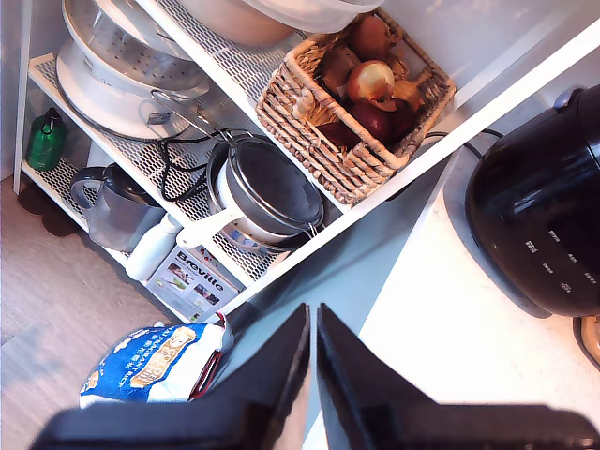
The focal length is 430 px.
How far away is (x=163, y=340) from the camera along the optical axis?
38.56 inches

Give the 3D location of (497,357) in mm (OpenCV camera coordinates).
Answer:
(213, 148, 477)

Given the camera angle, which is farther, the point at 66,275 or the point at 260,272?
the point at 66,275

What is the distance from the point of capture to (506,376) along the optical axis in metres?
0.47

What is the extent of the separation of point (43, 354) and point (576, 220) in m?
1.13

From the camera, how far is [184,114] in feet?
2.56

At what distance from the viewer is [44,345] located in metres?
1.04

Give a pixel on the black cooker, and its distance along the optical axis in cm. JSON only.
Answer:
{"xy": [539, 202], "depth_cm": 45.9}

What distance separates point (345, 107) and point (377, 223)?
221mm

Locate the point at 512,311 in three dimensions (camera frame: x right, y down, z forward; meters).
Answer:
(0.259, 0.109, 0.537)

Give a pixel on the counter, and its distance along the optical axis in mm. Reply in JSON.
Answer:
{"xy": [441, 309], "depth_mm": 463}

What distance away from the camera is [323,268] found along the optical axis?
83.0 centimetres

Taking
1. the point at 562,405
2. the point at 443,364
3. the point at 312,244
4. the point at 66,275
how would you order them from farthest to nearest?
the point at 66,275, the point at 312,244, the point at 562,405, the point at 443,364

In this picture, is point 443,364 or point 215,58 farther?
point 215,58

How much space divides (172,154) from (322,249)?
1.276 feet

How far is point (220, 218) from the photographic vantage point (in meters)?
0.70

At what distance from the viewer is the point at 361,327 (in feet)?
1.36

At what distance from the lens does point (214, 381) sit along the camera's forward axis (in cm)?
83.1

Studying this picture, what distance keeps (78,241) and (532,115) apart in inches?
44.65
